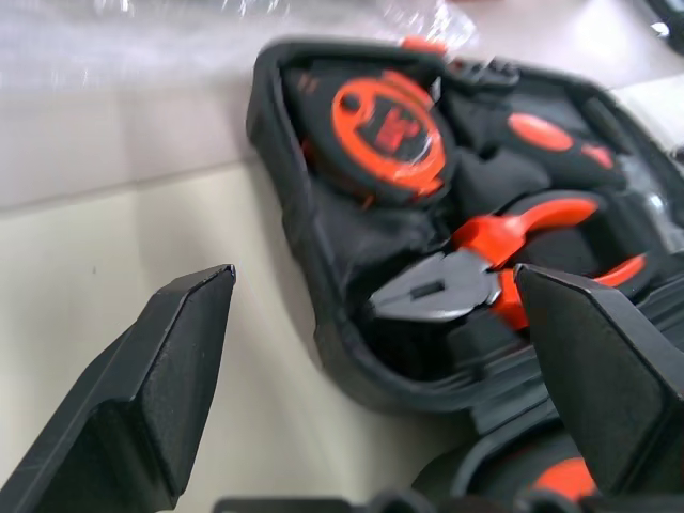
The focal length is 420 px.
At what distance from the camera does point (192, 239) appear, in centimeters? Somewhere near 13.9 centimeters.
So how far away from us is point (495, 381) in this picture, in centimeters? Close to 12.5 centimeters.
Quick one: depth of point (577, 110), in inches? 9.6 inches, roughly.
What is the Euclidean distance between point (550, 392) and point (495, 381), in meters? About 0.039 meters apart.
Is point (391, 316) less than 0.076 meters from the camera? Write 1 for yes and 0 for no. 0
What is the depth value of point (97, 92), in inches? Its depth is about 5.8 inches.
